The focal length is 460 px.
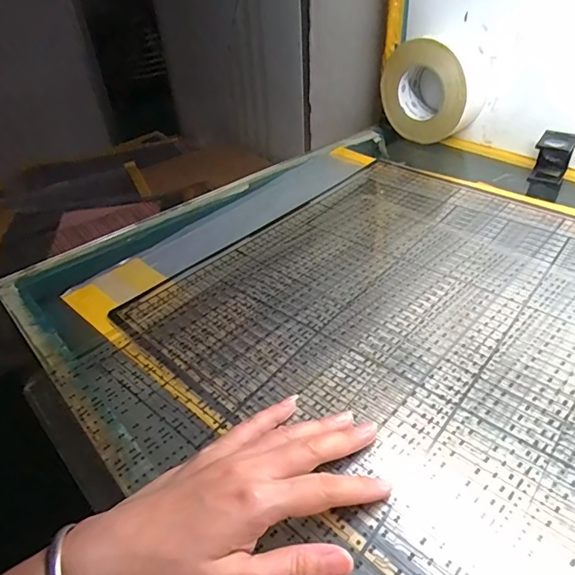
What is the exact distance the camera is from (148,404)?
338 mm

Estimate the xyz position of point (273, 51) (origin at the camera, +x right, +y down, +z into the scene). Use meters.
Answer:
(-0.035, -0.598, 1.153)

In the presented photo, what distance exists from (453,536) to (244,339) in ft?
0.677

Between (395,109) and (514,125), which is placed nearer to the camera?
(514,125)

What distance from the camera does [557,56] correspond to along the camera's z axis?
1.863 feet

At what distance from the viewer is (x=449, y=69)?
61.8 centimetres

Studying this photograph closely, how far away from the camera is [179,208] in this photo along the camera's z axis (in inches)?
22.61

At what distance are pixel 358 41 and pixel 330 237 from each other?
56.9 centimetres

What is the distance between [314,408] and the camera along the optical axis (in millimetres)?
326

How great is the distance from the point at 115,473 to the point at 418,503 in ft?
0.630

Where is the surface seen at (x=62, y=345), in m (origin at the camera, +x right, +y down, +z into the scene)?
(-0.195, 0.050, 0.396)

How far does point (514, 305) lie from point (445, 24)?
0.461m

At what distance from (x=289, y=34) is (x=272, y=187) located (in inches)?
28.75

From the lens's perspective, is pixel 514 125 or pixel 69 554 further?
pixel 514 125

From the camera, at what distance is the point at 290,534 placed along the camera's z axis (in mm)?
261

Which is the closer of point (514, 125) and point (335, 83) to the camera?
point (514, 125)

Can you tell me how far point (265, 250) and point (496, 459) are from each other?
296 millimetres

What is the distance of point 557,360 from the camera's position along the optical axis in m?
0.347

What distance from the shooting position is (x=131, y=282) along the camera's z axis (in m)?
0.454

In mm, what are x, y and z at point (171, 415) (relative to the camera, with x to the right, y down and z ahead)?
(-84, 92, 328)

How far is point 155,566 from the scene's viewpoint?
0.716 ft

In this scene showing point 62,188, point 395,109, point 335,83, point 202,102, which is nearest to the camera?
point 395,109

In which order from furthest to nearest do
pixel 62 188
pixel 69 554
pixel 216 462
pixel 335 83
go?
pixel 62 188, pixel 335 83, pixel 216 462, pixel 69 554
